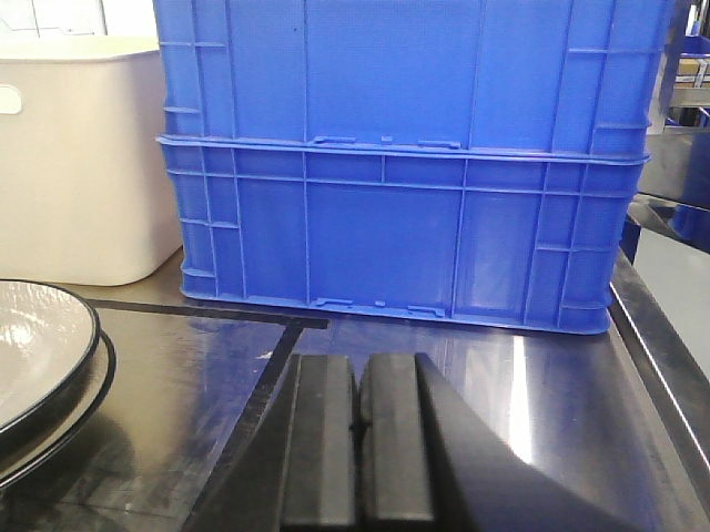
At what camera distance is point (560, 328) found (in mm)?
496

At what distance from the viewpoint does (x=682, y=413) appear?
0.37 metres

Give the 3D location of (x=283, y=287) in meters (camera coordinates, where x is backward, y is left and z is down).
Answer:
(-0.535, 0.069, 0.038)

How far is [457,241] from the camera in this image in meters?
0.48

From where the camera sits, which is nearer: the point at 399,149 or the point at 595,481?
the point at 595,481

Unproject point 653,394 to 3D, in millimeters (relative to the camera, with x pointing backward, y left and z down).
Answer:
(-409, -223, 108)

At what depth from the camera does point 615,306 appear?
0.51 m

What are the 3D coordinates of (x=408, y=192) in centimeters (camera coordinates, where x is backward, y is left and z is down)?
(-47.5, -4.8, -4.9)

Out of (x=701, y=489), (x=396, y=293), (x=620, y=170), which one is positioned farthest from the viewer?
(x=396, y=293)

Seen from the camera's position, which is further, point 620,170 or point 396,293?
point 396,293

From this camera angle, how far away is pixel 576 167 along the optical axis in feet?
1.45

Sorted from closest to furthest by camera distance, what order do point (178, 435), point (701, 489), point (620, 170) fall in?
1. point (701, 489)
2. point (178, 435)
3. point (620, 170)

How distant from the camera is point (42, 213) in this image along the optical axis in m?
0.55

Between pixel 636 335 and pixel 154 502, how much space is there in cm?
38.5

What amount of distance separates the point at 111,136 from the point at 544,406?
44.3cm

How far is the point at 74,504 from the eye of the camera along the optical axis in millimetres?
325

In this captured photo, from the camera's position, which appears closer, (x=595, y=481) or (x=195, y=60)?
(x=595, y=481)

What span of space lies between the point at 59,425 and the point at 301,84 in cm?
30.4

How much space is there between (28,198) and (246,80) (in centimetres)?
25.8

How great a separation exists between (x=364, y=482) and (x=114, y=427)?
364mm

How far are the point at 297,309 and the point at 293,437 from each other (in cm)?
45.6

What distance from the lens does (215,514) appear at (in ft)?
0.22

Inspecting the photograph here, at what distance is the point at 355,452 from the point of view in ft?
0.27
